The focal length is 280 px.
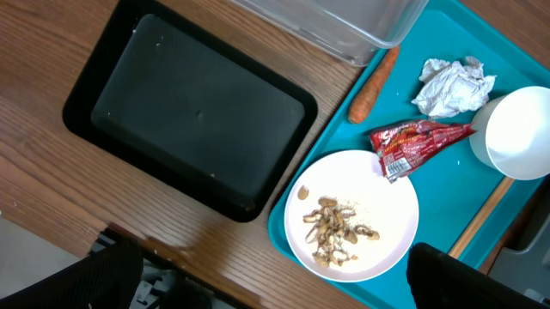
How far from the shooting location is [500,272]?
15.92 inches

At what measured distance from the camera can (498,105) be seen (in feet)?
1.119

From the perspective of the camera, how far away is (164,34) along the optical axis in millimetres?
358

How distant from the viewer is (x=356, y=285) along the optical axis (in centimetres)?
41.1

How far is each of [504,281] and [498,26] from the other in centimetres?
36.0

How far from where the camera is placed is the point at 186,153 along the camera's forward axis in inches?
14.82

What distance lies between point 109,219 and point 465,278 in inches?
16.51

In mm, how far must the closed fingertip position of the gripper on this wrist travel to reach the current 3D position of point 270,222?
296

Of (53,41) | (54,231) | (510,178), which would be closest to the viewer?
(53,41)

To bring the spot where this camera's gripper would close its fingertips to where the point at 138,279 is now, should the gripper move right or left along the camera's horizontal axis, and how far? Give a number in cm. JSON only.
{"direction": "left", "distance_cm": 4.6}

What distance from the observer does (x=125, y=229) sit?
1.256ft

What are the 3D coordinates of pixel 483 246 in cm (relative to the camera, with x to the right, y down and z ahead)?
(30.7, 13.5, 40.9)

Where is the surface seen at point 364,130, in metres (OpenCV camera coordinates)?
(0.123, -0.034, 0.386)

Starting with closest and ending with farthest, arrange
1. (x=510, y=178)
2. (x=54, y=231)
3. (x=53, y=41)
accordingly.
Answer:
(x=53, y=41) < (x=54, y=231) < (x=510, y=178)

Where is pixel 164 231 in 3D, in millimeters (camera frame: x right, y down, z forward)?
(-154, 105, 386)

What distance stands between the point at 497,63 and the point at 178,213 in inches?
19.35

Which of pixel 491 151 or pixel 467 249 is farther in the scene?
pixel 467 249

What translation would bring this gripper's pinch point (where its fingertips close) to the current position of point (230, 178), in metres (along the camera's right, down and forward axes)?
(-0.061, -0.002, 0.288)

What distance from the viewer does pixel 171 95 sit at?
1.204 feet

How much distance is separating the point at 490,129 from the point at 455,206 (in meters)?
0.118

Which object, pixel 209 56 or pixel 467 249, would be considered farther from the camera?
pixel 467 249

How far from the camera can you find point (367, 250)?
0.396m

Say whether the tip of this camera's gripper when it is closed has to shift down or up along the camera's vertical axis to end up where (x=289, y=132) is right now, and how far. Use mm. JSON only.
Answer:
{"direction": "up", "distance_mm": 65}

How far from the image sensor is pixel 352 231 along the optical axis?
1.251ft

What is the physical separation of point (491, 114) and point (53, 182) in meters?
0.572

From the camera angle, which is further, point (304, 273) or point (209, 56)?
point (304, 273)

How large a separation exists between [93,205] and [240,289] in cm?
23.5
